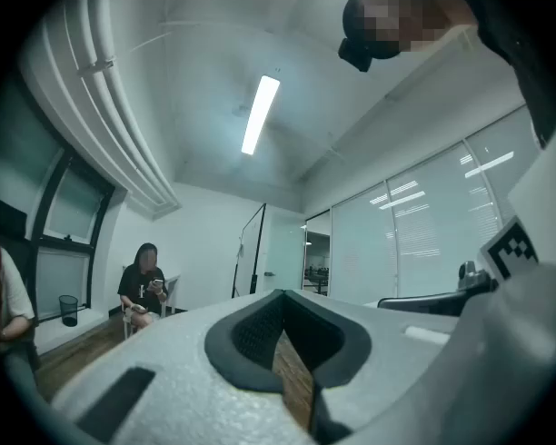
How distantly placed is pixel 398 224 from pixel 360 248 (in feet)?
2.034

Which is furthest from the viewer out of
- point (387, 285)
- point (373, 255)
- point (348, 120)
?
point (348, 120)

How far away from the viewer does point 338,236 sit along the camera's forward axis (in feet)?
7.207

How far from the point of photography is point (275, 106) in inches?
68.76

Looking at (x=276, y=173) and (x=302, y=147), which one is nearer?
(x=302, y=147)

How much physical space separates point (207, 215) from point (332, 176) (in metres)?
2.708

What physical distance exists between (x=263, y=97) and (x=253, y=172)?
6.878ft

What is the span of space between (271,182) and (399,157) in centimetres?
264.8

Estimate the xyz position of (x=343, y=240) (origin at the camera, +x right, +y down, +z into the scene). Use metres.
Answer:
(1.061, 0.286, 2.064)

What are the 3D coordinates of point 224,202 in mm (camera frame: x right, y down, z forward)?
(-1129, -416, 2803)

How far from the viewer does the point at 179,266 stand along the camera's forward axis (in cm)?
218.9

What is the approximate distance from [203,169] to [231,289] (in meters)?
2.658

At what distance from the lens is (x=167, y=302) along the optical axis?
1.936 meters

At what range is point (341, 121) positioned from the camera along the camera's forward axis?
6.034ft

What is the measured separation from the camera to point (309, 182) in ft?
11.541

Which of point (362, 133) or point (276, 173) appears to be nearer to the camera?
point (362, 133)

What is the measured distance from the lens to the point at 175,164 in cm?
238.0

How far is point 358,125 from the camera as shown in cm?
200.4

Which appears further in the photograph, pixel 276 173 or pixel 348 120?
pixel 276 173

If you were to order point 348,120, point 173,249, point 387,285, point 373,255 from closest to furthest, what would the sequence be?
point 387,285, point 373,255, point 348,120, point 173,249

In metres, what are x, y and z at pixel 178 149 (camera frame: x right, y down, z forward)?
(-2.037, -1.493, 2.271)

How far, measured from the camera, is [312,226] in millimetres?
3330

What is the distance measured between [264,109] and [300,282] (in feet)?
10.320
